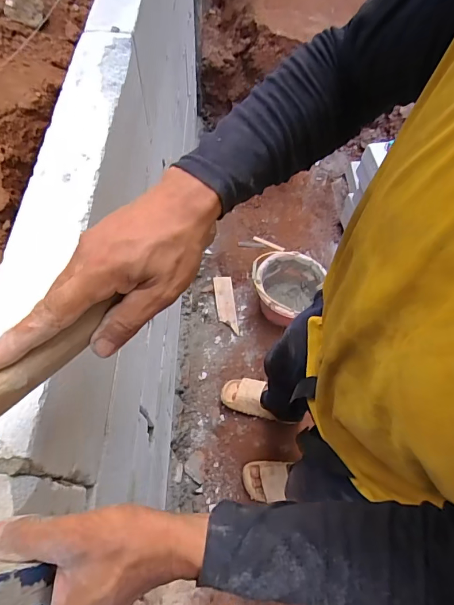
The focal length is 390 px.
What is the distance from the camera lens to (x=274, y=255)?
1.527 metres

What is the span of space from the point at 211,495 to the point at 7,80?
4.516 feet

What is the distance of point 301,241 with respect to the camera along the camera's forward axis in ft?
6.009

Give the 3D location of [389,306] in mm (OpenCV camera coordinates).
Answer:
(118, 3, 285)

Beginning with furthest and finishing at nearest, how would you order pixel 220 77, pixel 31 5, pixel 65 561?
pixel 220 77
pixel 31 5
pixel 65 561

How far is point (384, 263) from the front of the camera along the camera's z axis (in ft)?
0.922

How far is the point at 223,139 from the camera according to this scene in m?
0.323

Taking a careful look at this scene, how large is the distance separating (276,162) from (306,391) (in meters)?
0.330

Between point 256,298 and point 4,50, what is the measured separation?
1197 mm

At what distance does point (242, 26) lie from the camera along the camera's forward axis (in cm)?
191.0

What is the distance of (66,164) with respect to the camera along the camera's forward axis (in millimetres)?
454

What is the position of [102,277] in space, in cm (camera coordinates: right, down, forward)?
(-8.4, -1.7, 26.5)

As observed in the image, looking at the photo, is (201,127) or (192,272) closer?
(192,272)

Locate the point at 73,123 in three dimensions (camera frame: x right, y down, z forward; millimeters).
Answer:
(-191, -222, 488)

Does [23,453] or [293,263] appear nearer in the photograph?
[23,453]

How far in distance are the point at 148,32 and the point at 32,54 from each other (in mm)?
392

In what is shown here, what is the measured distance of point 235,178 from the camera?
0.313m

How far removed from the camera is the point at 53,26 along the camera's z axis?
1.303 m

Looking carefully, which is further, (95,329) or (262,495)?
(262,495)

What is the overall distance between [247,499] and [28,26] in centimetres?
166.2

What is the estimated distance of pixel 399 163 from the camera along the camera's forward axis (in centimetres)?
27.9

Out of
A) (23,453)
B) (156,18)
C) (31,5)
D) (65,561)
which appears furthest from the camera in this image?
(31,5)

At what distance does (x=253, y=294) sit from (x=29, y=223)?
4.297ft
